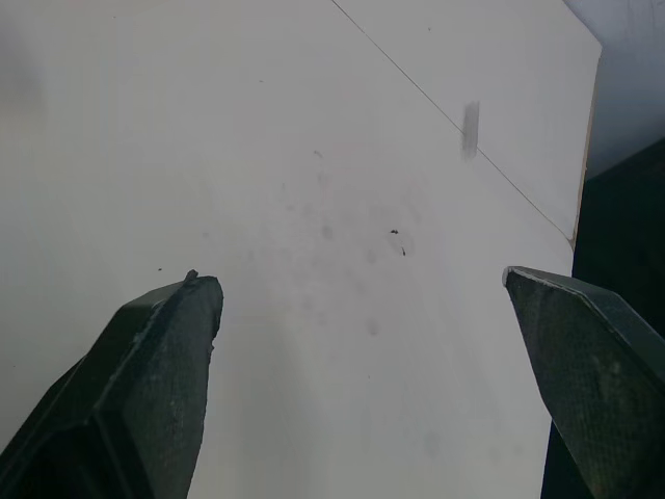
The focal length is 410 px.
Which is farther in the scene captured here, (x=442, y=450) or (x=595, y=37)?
(x=595, y=37)

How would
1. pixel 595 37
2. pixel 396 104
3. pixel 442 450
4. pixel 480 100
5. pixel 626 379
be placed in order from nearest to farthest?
pixel 626 379 < pixel 442 450 < pixel 396 104 < pixel 480 100 < pixel 595 37

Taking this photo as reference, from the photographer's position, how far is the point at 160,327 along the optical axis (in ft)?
0.220

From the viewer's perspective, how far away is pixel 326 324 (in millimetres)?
174

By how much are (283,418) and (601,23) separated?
625mm

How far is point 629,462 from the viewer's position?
60 millimetres

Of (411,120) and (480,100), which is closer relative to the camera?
(411,120)

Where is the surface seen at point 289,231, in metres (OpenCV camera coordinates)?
(-0.019, -0.009, 0.182)

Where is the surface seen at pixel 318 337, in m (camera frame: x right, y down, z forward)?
(-0.006, 0.036, 0.169)

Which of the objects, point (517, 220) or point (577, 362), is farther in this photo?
point (517, 220)

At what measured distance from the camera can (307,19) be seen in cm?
24.5

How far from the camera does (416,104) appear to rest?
0.274 meters

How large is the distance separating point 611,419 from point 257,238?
0.446 ft

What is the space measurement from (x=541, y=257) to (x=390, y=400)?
179 mm

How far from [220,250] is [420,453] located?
11.9 cm

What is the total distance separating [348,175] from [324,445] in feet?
0.425

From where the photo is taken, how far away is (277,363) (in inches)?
6.04

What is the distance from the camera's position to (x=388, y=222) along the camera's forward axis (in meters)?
0.216

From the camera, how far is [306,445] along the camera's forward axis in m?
0.143

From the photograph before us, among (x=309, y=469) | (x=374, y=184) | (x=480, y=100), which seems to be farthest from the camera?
(x=480, y=100)

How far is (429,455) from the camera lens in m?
0.172

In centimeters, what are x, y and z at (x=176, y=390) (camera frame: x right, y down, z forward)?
(-2.7, 2.4, 7.0)

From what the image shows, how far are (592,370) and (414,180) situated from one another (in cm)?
18.5
